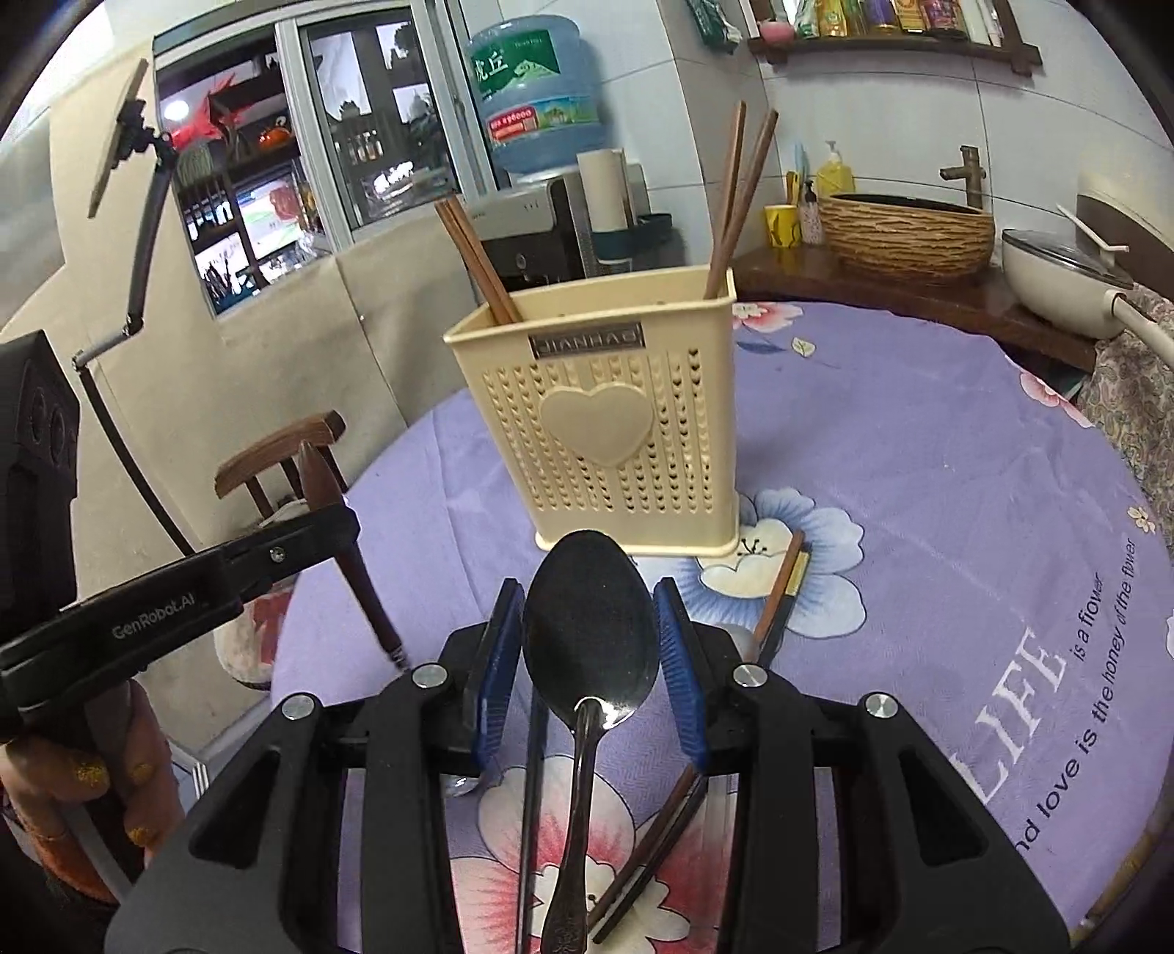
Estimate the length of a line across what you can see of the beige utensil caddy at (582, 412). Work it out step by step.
Actual size ≈ 13.1 cm
Edge pixels: (482, 414), (734, 411)
Size in pixels = √((734 − 482)² + (414 − 411)²) = 252 px
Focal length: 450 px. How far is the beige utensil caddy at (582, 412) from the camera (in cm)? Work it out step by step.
Depth = focal length × actual size ÷ size in pixels = 450 × 13.1 ÷ 252 = 23.4 cm
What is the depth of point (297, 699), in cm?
6.5
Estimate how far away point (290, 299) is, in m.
0.77
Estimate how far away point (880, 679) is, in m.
0.17
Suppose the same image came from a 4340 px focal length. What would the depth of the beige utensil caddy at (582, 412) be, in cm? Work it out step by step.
Depth = focal length × actual size ÷ size in pixels = 4340 × 13.1 ÷ 252 = 225.6 cm
